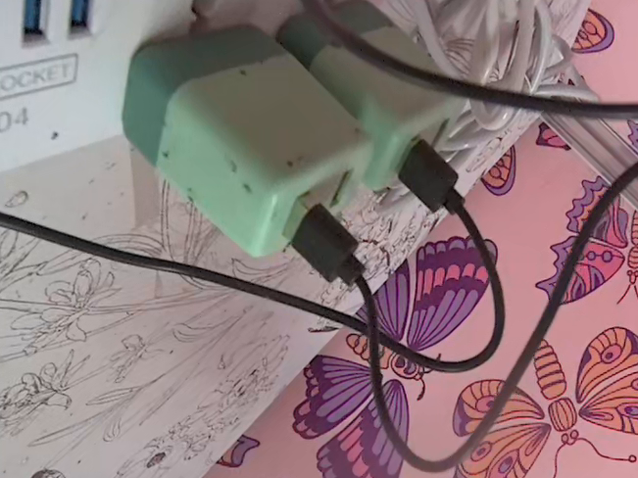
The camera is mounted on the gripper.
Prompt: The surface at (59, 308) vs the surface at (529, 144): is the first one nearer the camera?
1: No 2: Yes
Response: 2

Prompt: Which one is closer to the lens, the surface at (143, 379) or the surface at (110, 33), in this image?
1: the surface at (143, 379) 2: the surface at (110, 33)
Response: 2

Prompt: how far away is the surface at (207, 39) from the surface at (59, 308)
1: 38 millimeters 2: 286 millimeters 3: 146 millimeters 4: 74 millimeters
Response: 3

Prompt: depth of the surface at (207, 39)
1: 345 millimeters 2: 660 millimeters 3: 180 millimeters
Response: 3

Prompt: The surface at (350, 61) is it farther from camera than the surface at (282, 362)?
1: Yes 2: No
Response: 2

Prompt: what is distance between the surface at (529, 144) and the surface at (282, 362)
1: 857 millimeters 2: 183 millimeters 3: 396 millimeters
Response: 3

